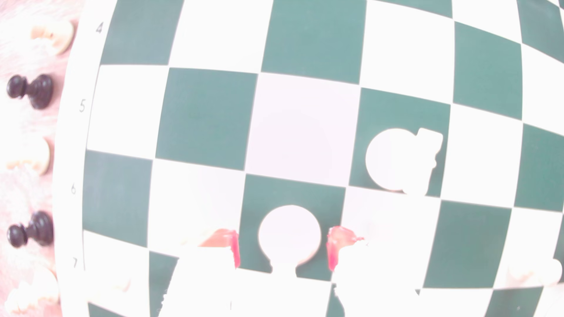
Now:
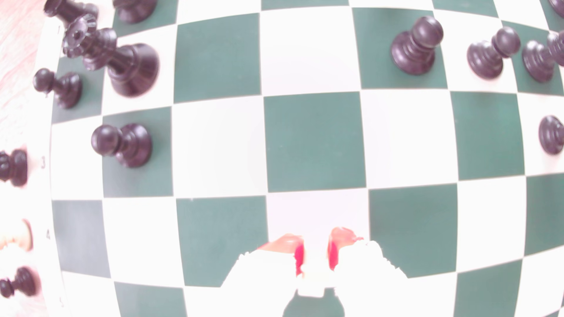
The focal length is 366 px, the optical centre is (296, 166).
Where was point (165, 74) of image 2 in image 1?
out of view
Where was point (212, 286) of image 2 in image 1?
[294, 73]
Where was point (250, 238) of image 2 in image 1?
[347, 32]
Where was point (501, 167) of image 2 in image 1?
[551, 50]
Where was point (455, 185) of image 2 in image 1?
[519, 45]
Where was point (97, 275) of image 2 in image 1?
[150, 63]
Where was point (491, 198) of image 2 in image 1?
[546, 69]
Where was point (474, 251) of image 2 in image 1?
[535, 108]
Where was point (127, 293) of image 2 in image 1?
[183, 81]
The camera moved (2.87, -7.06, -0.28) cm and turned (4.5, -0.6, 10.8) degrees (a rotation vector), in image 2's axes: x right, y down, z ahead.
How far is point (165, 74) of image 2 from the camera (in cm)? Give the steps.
Match in image 1: out of view, so can't triangulate
Depth by eye ≈ 13.8 cm
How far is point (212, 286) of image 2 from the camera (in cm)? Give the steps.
Match in image 1: (294, 73)
Lens distortion: too large to triangulate
Depth by eye ≈ 13.4 cm
